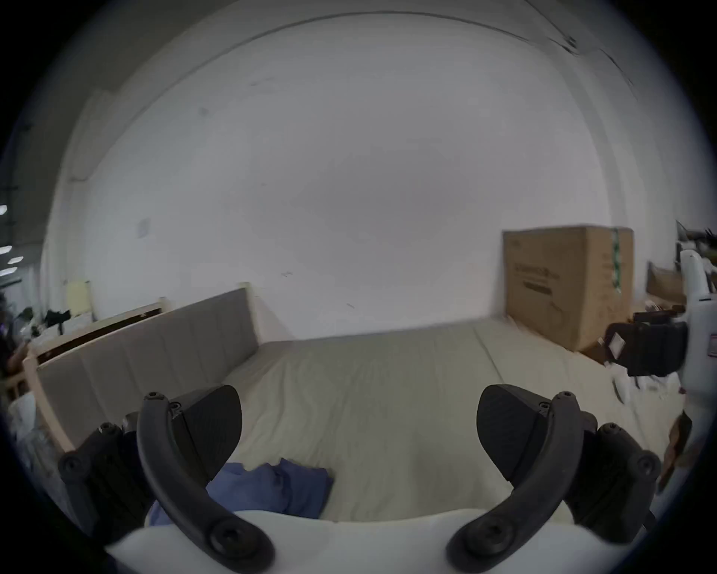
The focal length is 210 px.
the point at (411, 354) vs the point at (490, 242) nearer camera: the point at (411, 354)
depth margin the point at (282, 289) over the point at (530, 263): 0.345 meters
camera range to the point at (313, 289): 1.150 meters
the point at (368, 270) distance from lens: 1.117 meters
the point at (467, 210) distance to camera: 1.024 meters
